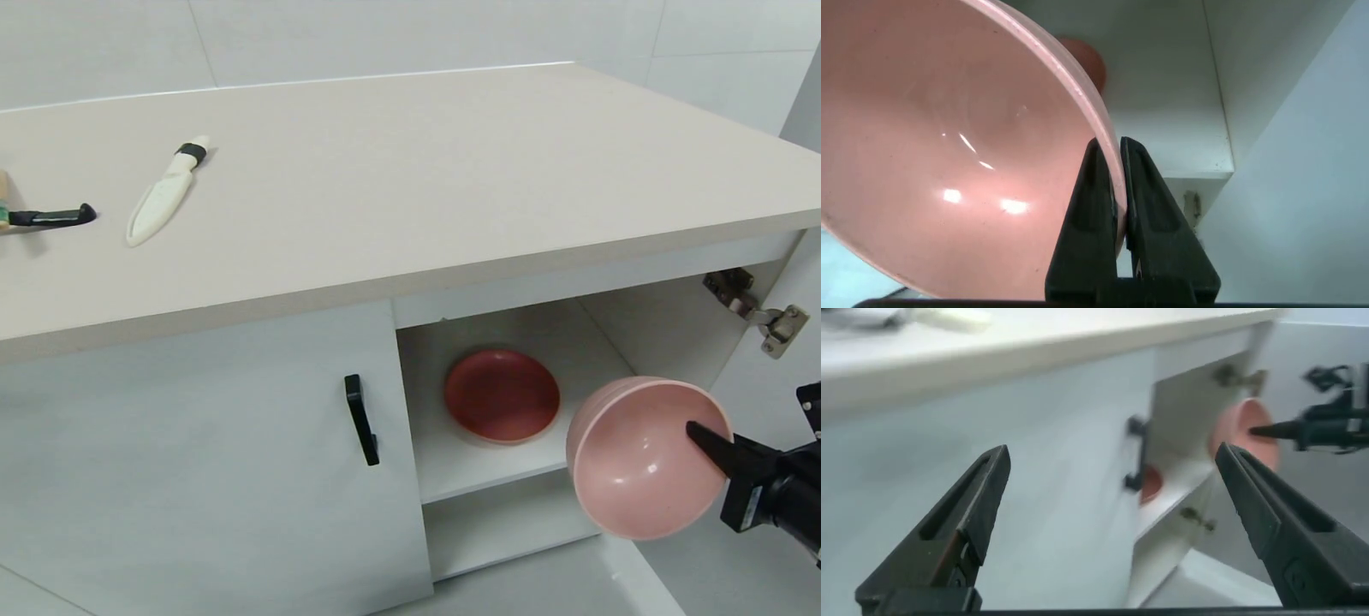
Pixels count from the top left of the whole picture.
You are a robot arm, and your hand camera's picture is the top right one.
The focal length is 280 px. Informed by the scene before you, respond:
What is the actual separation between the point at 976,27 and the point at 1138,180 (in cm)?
8.8

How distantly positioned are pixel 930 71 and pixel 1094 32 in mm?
345

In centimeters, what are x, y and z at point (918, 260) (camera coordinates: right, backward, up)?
(-9.5, -14.8, -5.7)

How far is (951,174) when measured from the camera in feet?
0.532

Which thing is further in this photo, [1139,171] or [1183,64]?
[1183,64]

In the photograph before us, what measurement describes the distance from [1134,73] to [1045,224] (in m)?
0.280

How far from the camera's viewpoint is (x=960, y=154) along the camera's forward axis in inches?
6.32

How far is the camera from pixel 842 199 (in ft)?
0.450

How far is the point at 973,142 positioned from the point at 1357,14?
0.232 m

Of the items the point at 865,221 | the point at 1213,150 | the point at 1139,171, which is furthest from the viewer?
the point at 1213,150

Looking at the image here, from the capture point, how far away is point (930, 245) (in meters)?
0.154

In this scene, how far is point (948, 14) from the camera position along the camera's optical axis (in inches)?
4.28

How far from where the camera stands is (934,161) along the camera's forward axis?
15.9cm

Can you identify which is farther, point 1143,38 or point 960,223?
point 1143,38

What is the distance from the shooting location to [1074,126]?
0.423ft

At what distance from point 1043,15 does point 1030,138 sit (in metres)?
0.401

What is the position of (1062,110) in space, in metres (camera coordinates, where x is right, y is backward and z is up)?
(-0.015, -0.128, 0.020)

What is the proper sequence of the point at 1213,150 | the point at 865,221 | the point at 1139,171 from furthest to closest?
the point at 1213,150 → the point at 865,221 → the point at 1139,171

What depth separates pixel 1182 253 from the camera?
0.071 metres

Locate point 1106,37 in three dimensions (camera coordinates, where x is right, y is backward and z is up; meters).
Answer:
(0.018, -0.423, 0.177)

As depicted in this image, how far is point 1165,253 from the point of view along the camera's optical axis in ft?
0.232

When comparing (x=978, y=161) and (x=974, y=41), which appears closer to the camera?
(x=974, y=41)

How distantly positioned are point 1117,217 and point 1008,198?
9.4 cm
